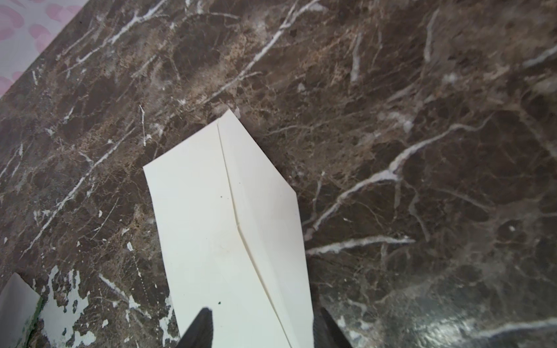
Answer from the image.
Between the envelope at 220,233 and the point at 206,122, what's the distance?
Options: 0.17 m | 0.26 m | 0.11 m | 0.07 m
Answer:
0.11 m
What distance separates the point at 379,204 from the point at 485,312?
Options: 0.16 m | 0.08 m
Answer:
0.08 m
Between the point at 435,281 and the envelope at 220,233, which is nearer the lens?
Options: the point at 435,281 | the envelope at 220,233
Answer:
the point at 435,281
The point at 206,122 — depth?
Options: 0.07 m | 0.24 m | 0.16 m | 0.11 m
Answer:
0.24 m
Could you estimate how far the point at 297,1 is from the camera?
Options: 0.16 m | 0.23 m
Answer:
0.23 m
